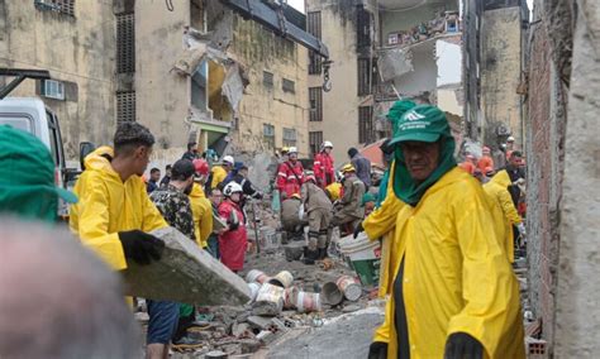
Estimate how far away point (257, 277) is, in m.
8.648
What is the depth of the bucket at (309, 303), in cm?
786.7
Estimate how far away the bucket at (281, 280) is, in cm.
848.4
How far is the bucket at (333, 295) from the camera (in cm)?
833.6
